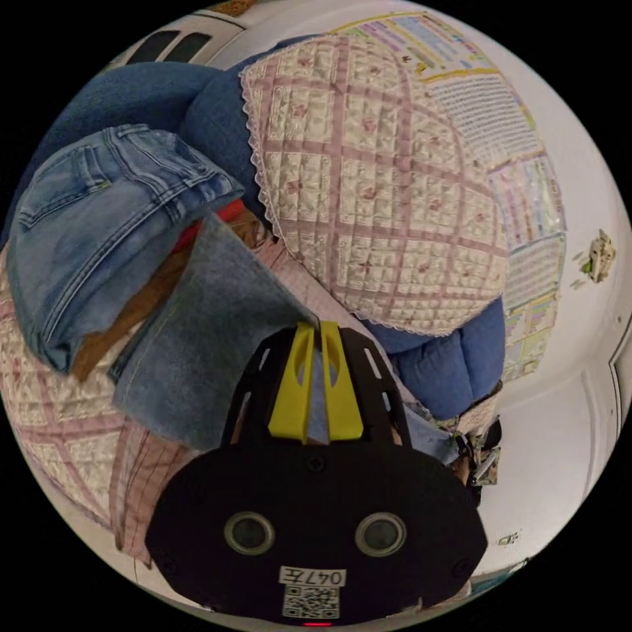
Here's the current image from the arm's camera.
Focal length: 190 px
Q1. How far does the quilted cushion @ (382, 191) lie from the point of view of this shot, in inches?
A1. The quilted cushion @ (382, 191) sits about 52.0 inches away.

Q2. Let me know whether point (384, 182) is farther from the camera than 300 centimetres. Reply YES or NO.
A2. NO

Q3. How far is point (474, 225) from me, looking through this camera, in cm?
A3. About 142.0 centimetres.

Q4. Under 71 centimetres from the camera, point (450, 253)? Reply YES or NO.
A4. NO

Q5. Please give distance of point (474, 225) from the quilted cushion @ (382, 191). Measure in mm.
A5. Approximately 1138 millimetres.

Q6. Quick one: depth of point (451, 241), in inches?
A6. Roughly 60.6 inches from the viewpoint.

